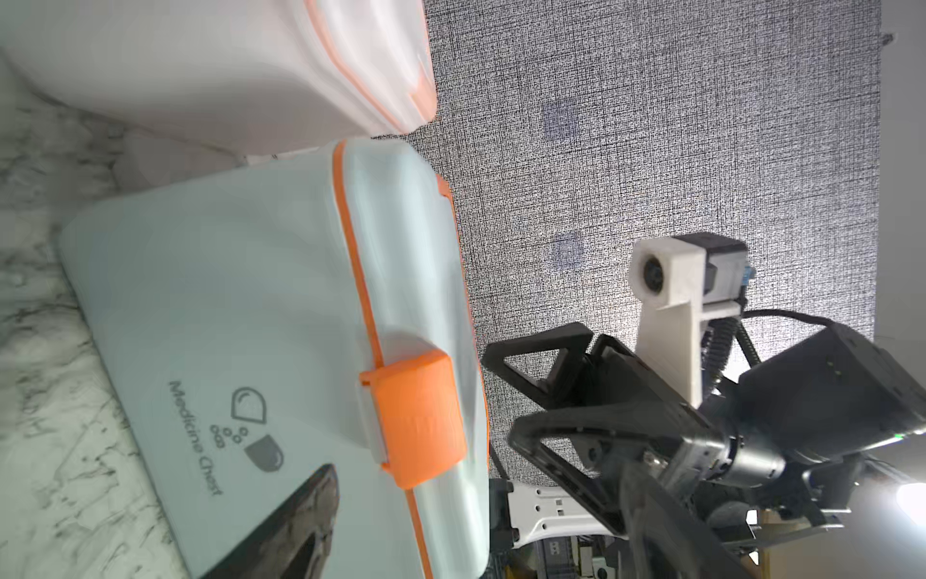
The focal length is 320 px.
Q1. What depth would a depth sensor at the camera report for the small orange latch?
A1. 12.2 centimeters

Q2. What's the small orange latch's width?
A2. 3.1 centimeters

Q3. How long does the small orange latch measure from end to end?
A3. 4.5 centimeters

